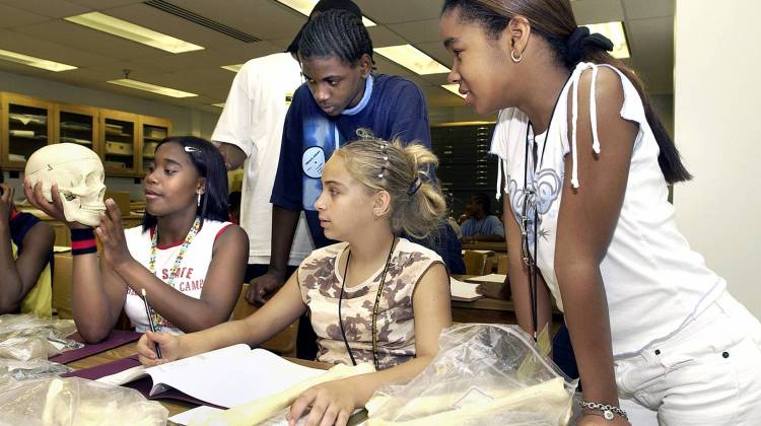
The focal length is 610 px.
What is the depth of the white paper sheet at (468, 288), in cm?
213.7
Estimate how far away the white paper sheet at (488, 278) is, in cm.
254.4
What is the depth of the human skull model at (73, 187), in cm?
142.4
